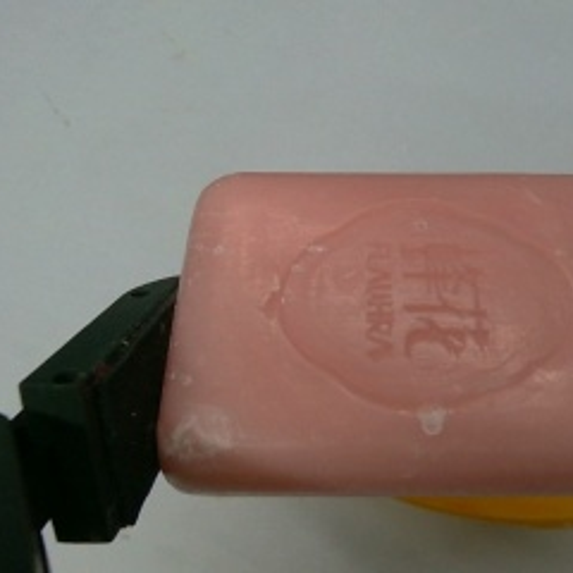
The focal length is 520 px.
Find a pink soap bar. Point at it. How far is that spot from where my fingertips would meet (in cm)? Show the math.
Where the fingertips would meet: at (403, 316), depth ≈ 11.2 cm
Pink soap bar: at (421, 352), depth ≈ 7.4 cm
Ahead = object depth − fingertip depth = 7.4 − 11.2 = -3.8 cm
Right of the fingertips ≈ 0.0 cm
Down from the fingertips ≈ 0.3 cm
Straight-line distance = √(ahead² + right² + down²) = √((-3.8)² + 0.0² + 0.3²) = 3.8 cm
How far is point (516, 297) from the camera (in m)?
0.078
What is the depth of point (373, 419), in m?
0.070
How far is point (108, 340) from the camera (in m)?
0.073
